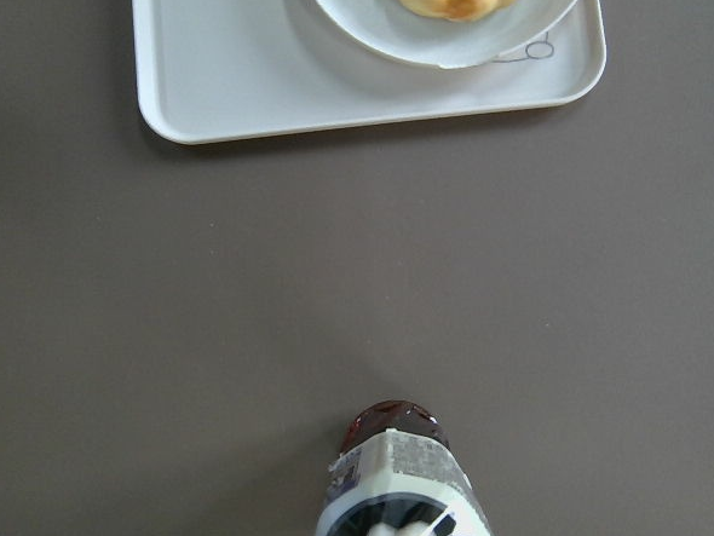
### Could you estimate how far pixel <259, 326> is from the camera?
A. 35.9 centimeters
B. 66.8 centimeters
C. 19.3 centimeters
A.

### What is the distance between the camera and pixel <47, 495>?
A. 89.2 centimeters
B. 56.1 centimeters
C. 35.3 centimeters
C.

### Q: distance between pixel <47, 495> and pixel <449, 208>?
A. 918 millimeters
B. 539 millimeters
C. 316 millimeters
C.

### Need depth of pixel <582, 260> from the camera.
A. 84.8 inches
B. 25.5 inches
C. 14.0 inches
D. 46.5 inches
C.

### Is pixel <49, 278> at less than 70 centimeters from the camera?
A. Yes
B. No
A.

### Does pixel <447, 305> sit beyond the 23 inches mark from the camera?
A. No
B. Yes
A.

